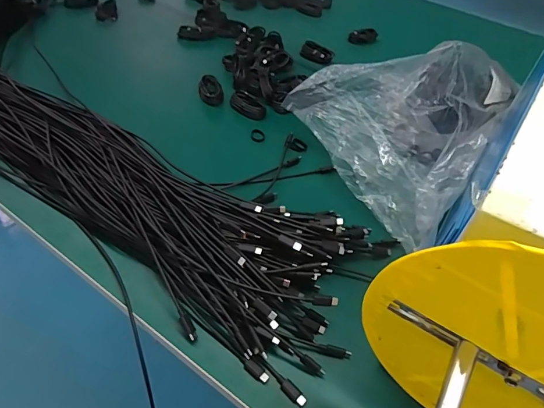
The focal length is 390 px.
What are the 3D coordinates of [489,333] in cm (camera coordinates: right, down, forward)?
(13.2, 7.9, 23.5)

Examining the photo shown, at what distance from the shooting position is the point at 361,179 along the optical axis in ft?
1.776

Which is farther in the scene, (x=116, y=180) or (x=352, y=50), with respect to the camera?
(x=352, y=50)

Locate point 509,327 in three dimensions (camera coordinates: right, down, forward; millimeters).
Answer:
(137, 72, 223)

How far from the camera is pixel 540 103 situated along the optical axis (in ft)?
0.867

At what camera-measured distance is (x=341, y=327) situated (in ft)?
1.412

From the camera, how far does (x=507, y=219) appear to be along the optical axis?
0.781 ft

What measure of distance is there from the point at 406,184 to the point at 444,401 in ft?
1.099

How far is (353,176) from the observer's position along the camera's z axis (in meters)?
0.544

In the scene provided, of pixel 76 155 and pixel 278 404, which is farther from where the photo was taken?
pixel 76 155

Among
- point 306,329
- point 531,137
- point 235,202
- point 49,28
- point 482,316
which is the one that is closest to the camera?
point 482,316

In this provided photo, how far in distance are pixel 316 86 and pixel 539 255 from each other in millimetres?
456

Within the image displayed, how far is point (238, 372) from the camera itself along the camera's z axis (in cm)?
38.6

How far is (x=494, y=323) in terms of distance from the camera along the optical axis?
22.8 cm

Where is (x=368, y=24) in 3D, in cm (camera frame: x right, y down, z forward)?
(23.7, -43.9, 98.3)

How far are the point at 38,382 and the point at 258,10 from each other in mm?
1407

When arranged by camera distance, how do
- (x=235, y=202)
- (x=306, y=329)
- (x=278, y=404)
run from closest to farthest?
(x=278, y=404), (x=306, y=329), (x=235, y=202)

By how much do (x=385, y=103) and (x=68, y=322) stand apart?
1445 mm

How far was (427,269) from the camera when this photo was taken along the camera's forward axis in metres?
0.232

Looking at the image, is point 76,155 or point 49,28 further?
point 49,28

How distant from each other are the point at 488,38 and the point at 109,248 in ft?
3.138

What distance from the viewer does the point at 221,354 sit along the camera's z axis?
39.5cm

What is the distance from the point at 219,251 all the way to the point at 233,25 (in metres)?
0.645
